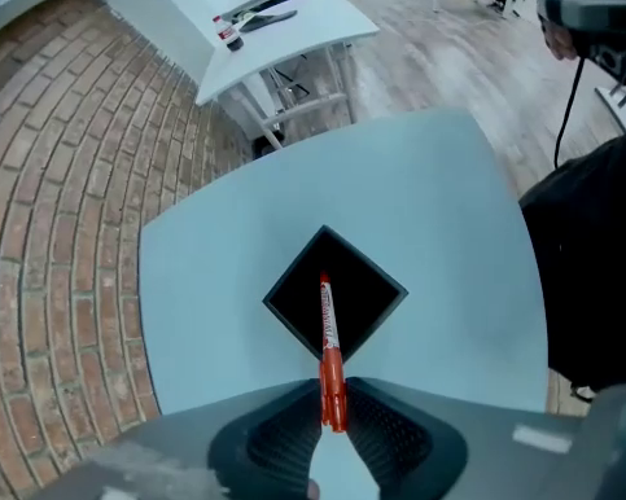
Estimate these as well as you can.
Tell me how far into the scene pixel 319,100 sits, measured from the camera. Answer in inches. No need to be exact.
25 inches
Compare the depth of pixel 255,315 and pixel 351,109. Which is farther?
pixel 351,109
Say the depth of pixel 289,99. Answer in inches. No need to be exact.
48 inches
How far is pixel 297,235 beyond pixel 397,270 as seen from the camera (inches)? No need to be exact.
2 inches
